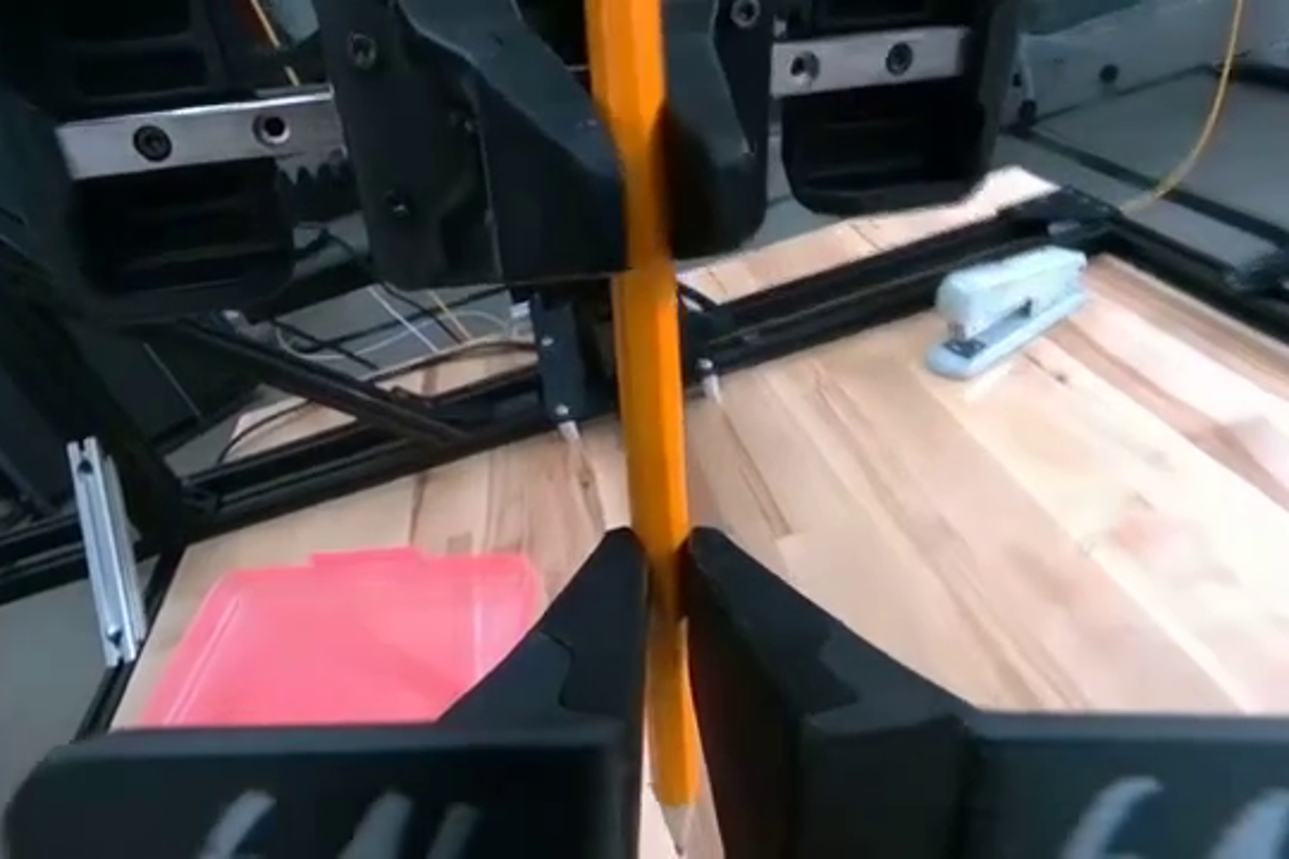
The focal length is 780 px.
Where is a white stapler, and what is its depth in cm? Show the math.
Pixel: (1003, 299)
Edges: (991, 263), (1019, 346)
Size in pixels = sqrt((1019 - 991)**2 + (346 - 263)**2) = 88 px
Actual size ~ 5.8 cm
Depth = focal length * actual size / size in pixels = 780 * 5.8 / 88 = 51.4 cm
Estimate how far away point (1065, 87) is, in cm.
308.0
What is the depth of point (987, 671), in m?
0.337
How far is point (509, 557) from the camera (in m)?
0.471
